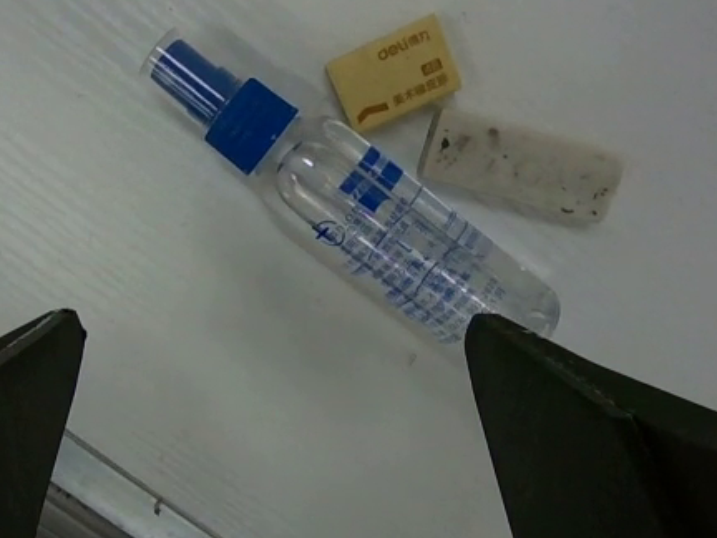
Prompt: Trimming the picture strip by strip from its bottom, does the blue-and-white tube survive longer than the tan eraser at (x=395, y=72)?
Options: no | yes
Response: no

Prompt: Which vertical line of a 3x3 composition grid lies closer to the dirty white eraser at (x=520, y=165): left or right?
Options: right | left
Response: right

Prompt: Would pushing the blue-and-white tube toward the dirty white eraser at (x=520, y=165) send it rightward in this image?
Options: yes | no
Response: yes

